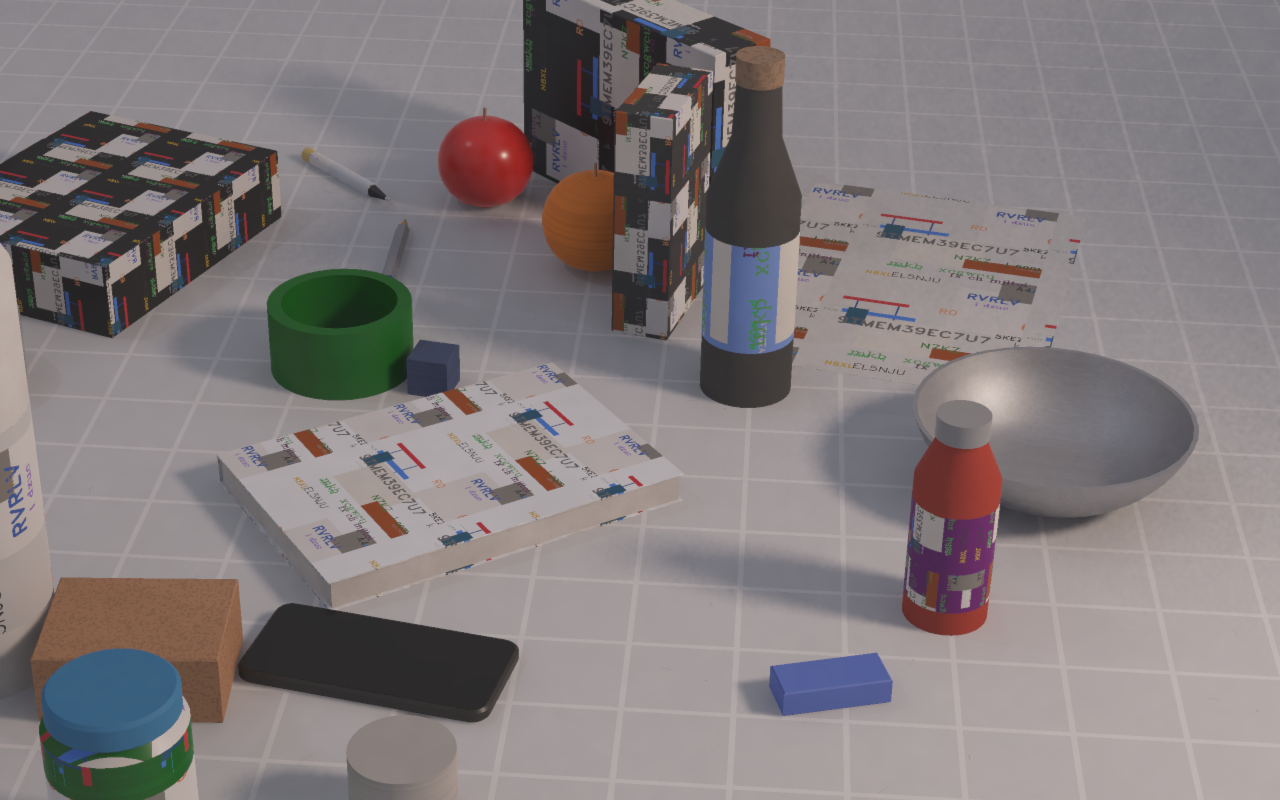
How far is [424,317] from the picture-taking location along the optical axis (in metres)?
1.60

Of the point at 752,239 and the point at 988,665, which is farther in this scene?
the point at 752,239

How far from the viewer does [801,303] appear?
1633 millimetres

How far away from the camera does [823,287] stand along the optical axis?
1655mm

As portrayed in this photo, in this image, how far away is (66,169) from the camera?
5.495 ft

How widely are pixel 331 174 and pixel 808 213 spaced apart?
37.0 cm

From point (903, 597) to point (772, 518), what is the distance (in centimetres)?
11.7

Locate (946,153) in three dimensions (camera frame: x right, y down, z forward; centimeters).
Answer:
(24.6, -19.8, 186.5)

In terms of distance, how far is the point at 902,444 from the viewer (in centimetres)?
146.8

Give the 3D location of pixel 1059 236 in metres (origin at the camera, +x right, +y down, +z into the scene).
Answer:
(0.313, -0.122, 1.735)

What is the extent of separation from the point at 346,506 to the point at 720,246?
0.951ft

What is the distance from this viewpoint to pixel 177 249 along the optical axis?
161.8 centimetres

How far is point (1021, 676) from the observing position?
1.26m

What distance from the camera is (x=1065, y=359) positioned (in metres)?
1.48

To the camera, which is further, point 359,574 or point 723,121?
point 723,121

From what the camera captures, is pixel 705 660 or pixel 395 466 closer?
pixel 705 660

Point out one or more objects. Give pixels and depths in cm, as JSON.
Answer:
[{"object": "book", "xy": [445, 483], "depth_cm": 138.1}]

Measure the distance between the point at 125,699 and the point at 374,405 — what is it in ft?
1.52
